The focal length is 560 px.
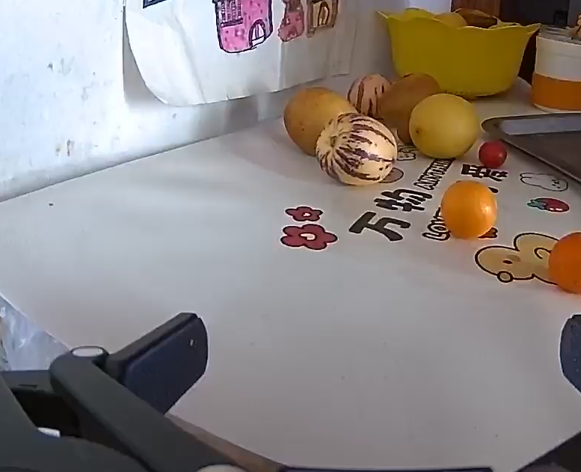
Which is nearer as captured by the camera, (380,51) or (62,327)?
(62,327)

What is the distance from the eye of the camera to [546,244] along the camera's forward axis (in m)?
0.30

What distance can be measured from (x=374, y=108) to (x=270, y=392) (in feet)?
1.30

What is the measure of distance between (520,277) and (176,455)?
23.3cm

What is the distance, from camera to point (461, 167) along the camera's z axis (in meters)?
0.42

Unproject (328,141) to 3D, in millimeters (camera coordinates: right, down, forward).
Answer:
(25, -62, 364)

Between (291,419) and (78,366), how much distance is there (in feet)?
0.34

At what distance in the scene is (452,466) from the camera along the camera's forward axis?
15.9 centimetres

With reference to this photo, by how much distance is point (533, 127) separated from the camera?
0.52 meters

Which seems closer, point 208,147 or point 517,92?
point 208,147

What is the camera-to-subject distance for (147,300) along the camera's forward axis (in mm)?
225

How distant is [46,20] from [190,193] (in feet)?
0.43

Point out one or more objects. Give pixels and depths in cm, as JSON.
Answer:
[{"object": "striped melon", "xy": [355, 150], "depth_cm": 34.4}, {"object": "small red fruit", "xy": [493, 154], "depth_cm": 41.1}, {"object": "yellow bowl", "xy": [458, 51], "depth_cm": 59.2}, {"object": "yellow lemon", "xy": [443, 126], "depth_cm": 41.1}]

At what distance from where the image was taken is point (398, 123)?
507 mm

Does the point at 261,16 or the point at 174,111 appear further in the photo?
the point at 261,16

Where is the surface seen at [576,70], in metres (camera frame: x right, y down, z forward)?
(0.338, -0.196, 0.578)

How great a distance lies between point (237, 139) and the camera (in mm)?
432

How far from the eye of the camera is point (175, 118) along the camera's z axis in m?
0.40
